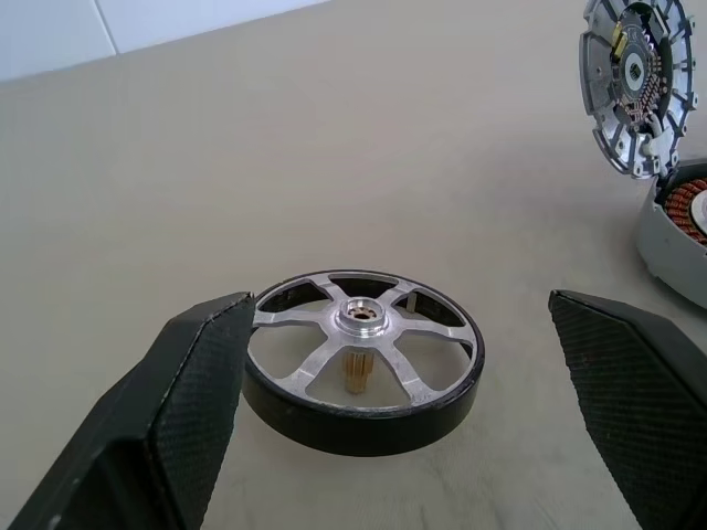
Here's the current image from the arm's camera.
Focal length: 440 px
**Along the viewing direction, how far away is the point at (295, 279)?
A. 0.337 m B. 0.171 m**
B. 0.171 m

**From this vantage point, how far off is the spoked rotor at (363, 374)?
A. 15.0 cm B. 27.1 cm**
A. 15.0 cm

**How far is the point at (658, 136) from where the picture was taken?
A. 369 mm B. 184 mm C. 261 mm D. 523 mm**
B. 184 mm

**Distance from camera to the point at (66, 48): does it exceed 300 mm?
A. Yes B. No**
A. Yes

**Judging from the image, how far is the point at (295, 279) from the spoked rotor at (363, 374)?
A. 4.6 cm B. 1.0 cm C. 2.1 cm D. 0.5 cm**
A. 4.6 cm

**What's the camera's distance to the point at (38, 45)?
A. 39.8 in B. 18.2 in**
B. 18.2 in

